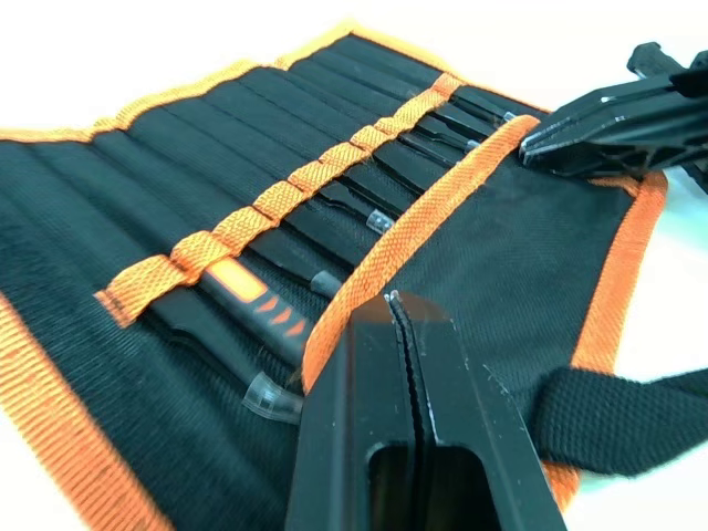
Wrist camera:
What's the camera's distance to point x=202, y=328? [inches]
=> 3.8
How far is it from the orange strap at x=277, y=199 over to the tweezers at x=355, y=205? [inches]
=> 1.0
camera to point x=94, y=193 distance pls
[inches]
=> 4.7
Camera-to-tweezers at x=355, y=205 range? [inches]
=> 5.4
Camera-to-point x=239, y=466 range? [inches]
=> 3.2
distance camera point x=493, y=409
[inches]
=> 2.5
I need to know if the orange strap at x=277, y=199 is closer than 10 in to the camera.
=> yes
